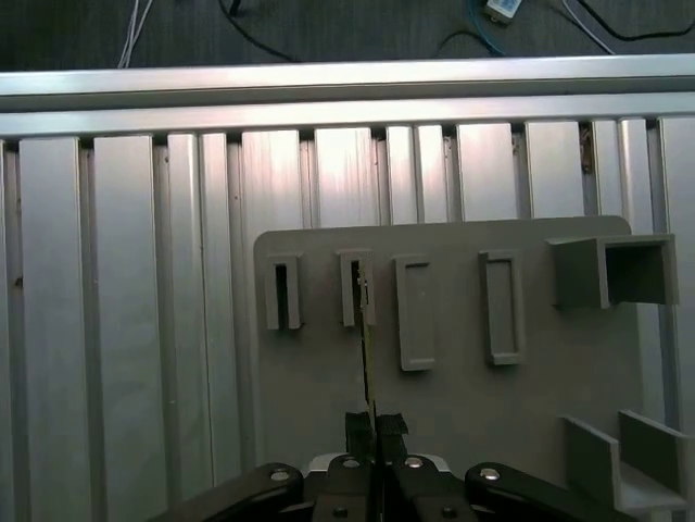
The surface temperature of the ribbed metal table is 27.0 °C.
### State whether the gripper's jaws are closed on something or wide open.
The gripper's jaws are closed on a thin piece.

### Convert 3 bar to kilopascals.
3 bar is equal to 300 kilopascals.

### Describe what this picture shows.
A black robot gripper holds a thin, upright piece over a grey plate with slotted holders, which lies on a ribbed metal surface with some cables beyond its far edge.

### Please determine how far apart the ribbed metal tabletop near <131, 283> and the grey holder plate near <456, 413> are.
0.187m

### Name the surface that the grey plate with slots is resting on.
The ribbed metal surface

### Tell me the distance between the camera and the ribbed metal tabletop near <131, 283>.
0.231m

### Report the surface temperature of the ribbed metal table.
The surface temperature of the ribbed metal table is 27.0 °C.

